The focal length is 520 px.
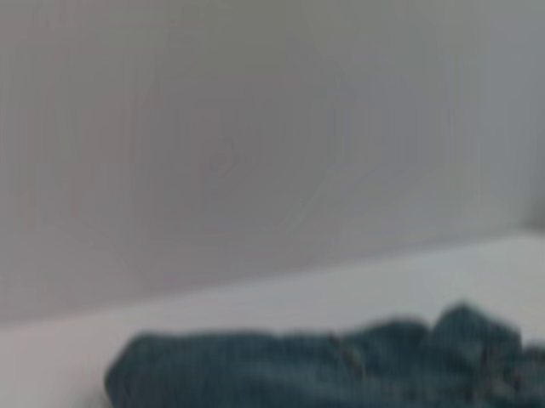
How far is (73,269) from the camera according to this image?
352 millimetres

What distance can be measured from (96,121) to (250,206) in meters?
0.146

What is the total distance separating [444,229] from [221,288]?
11.73 inches

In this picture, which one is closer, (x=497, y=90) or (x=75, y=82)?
(x=75, y=82)

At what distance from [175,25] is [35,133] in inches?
4.37

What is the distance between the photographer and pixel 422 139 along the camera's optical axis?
1.737 feet

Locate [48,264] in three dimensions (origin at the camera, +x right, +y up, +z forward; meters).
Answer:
(-0.142, -0.037, 0.341)

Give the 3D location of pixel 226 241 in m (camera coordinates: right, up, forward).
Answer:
(-0.032, -0.028, 0.423)

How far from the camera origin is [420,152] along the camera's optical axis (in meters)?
0.533

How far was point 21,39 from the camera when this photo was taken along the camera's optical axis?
0.289 metres

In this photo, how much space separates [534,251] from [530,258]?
39 millimetres

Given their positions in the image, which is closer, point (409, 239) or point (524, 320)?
point (524, 320)

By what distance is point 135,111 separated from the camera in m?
0.341

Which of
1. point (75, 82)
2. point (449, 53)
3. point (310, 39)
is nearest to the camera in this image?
point (75, 82)

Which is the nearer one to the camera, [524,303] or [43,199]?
[43,199]

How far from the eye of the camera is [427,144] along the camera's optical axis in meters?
0.537

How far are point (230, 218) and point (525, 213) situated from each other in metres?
0.475

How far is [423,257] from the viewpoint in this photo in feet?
1.882

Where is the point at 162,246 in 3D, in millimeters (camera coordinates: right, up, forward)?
(-78, -29, 387)

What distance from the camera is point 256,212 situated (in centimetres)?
43.2

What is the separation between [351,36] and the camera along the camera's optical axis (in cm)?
42.7

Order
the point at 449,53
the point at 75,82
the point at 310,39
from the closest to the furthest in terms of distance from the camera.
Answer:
the point at 75,82 → the point at 310,39 → the point at 449,53

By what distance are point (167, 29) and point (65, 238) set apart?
15.1cm
